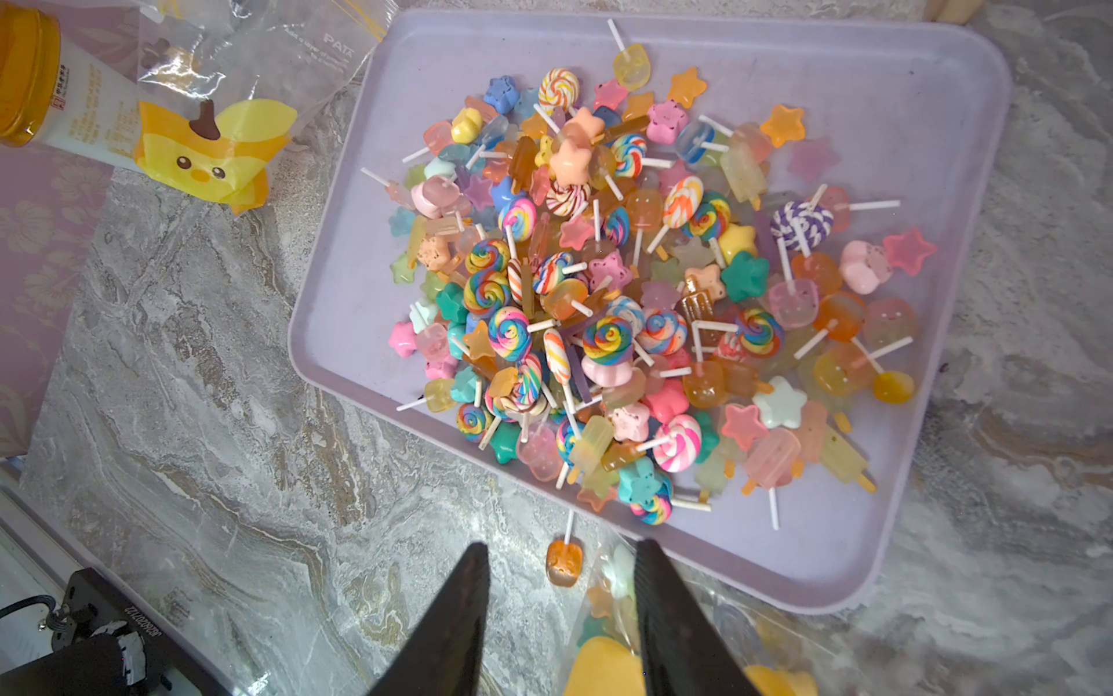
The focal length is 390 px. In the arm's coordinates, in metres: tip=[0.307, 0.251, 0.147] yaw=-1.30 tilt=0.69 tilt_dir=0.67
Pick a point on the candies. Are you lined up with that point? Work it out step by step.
Candies: pixel (603, 301)
Spot straight below the gripper: (623, 484)
Offset right in the picture: about -0.003 m
Offset up in the picture: about 0.081 m
Picture right, in the arm's axes = (cos(yaw), sin(yaw)) = (cos(-1.30), sin(-1.30)) = (0.267, -0.964)
Picture up, in the arm's axes = (-sin(yaw), cos(yaw)) = (0.964, 0.267)
Move = offset right * picture right + offset up * picture up = -0.003 * (0.267, -0.964) + 0.081 * (0.964, 0.267) = (0.077, 0.025) m
Target = tip + move = (0.307, 0.251) + (0.077, 0.025) = (0.384, 0.276) m
Length of the move = sqrt(0.077^2 + 0.025^2) = 0.081 m
Lined up (within 0.02 m)? 0.081 >= 0.02, so no
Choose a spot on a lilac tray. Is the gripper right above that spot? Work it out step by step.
Lilac tray: pixel (903, 90)
Spot straight below the gripper: (623, 484)
Offset right in the picture: about 0.143 m
Offset up in the picture: about 0.185 m
Picture right, in the arm's axes = (cos(yaw), sin(yaw)) = (cos(-1.30), sin(-1.30)) = (0.267, -0.964)
Picture up, in the arm's axes = (-sin(yaw), cos(yaw)) = (0.964, 0.267)
Move = offset right * picture right + offset up * picture up = 0.143 * (0.267, -0.964) + 0.185 * (0.964, 0.267) = (0.217, -0.088) m
Target = tip + move = (0.307, 0.251) + (0.217, -0.088) = (0.524, 0.163) m
Length of the move = sqrt(0.217^2 + (-0.088)^2) = 0.234 m
Lined up (within 0.02 m)? 0.234 >= 0.02, so no
